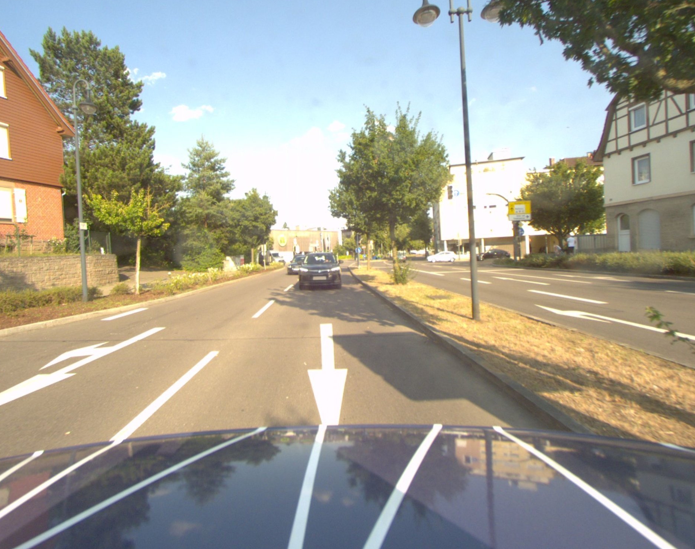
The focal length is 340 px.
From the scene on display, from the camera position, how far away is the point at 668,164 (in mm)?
18374

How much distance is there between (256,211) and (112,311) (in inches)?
674

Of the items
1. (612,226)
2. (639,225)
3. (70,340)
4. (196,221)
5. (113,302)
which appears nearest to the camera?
(70,340)

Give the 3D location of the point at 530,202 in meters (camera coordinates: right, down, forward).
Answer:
(14.68, -5.90, 28.61)

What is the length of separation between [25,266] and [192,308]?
9.01 meters

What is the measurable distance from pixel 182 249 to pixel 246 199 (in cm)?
683

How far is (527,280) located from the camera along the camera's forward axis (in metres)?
18.1

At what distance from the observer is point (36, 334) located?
284 inches

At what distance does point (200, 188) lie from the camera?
2797 centimetres

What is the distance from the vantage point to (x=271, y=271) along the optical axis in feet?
98.7

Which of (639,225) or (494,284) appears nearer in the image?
(494,284)

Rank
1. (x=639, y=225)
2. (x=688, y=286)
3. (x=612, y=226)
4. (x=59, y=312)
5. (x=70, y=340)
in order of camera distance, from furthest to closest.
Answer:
(x=612, y=226) → (x=639, y=225) → (x=688, y=286) → (x=59, y=312) → (x=70, y=340)

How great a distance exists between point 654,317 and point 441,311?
4.71m

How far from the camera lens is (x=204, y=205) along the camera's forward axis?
2655 cm

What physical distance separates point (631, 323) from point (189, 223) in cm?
2921

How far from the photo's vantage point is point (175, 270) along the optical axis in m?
27.9

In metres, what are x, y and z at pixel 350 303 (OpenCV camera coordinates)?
(0.02, 0.95, 11.27)

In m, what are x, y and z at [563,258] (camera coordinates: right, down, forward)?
(13.32, -1.10, 22.34)

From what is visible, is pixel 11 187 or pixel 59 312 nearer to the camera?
pixel 59 312

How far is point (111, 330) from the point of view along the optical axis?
7.70 meters

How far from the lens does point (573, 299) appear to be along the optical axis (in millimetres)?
11349

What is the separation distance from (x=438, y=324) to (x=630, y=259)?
1568 centimetres

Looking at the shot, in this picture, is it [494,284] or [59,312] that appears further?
[494,284]
